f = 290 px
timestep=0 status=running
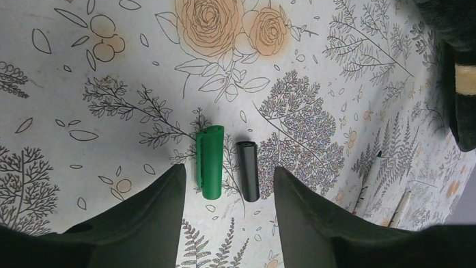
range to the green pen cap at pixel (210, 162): 0.158 meters.
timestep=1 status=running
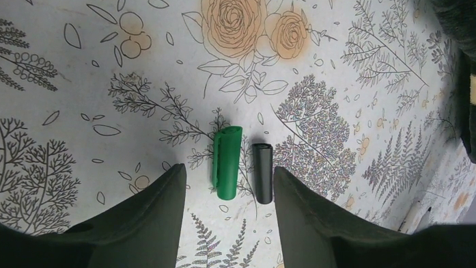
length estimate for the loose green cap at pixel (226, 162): 0.041 meters.
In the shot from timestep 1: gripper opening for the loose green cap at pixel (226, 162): 0.014 meters.
